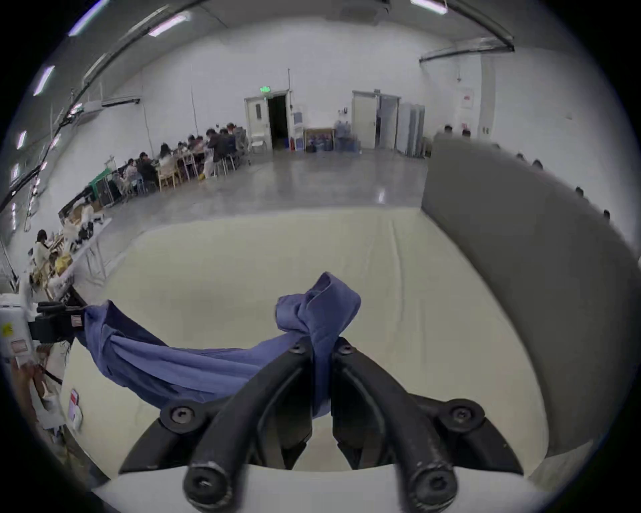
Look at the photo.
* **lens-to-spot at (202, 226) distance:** 990 mm
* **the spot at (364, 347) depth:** 447 mm
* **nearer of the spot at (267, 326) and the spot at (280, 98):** the spot at (267, 326)
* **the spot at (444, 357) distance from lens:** 392 mm
